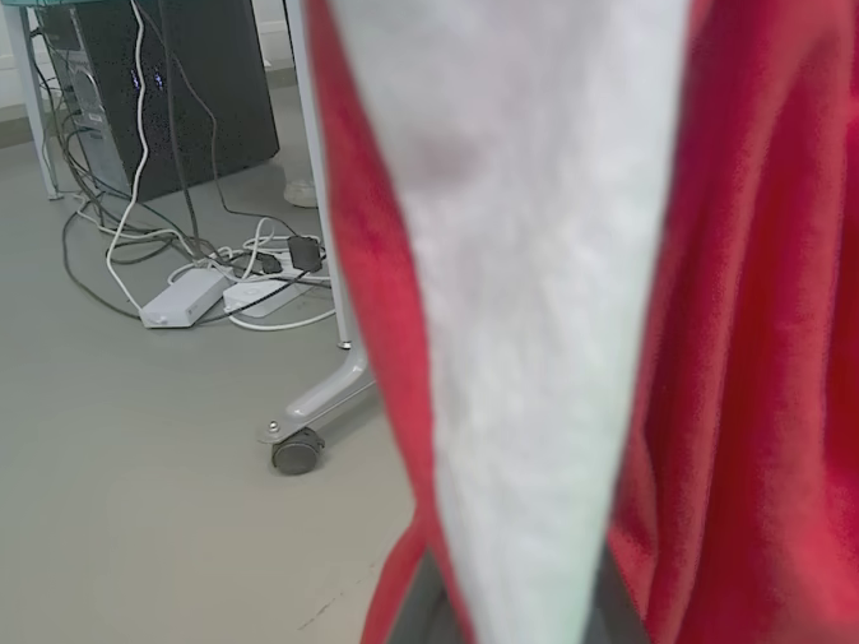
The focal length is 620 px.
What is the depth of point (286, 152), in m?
1.979
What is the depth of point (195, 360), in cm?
102.6
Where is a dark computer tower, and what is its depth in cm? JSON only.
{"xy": [89, 29], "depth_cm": 133.0}
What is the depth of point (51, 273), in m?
1.275
